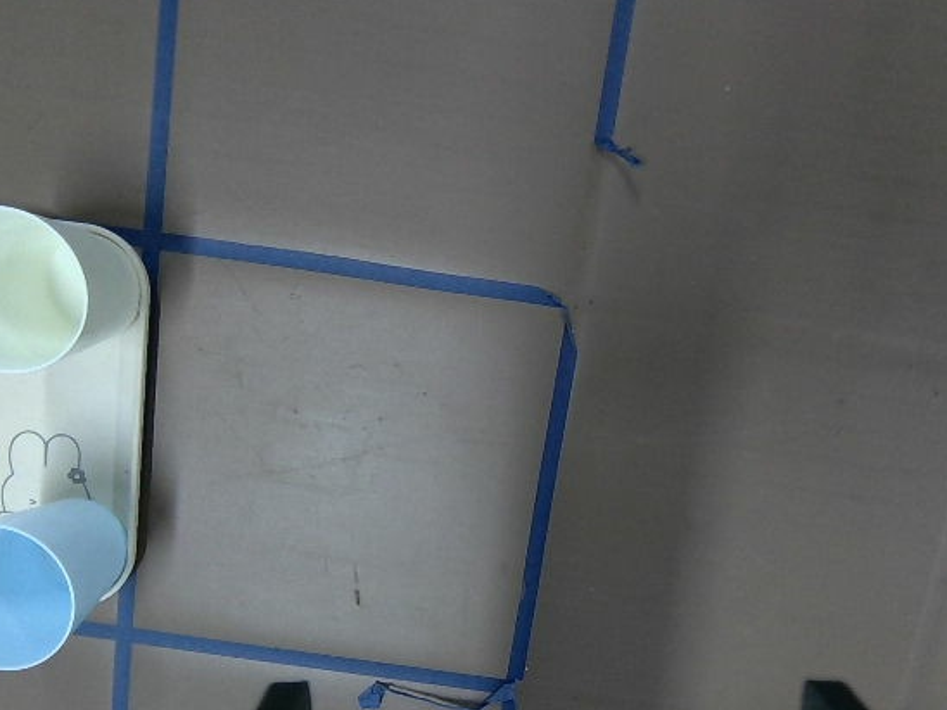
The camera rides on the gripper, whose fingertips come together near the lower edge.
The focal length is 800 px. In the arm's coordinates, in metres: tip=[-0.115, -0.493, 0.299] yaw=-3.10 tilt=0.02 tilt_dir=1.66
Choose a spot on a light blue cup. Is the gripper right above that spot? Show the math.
Light blue cup: pixel (26, 574)
Going straight down, the gripper lands at: (527, 439)
Gap right in the image ≈ -0.288 m
Gap up in the image ≈ -0.071 m
Image right, in the arm's axes = (cos(yaw), sin(yaw)) = (cos(-3.10), sin(-3.10)) = (-0.999, -0.042)
Image up, in the arm's axes = (-sin(yaw), cos(yaw)) = (0.042, -0.999)
Move = gap right × image right + gap up × image up = -0.288 × (-0.999, -0.042) + (-0.071) × (0.042, -0.999) = (0.285, 0.083) m
Goal = tip + move = (-0.115, -0.493) + (0.285, 0.083) = (0.170, -0.410) m
Length of the move = √(0.285² + 0.083²) = 0.297 m
Lined up (within 0.02 m)? 0.297 ≥ 0.02, so no
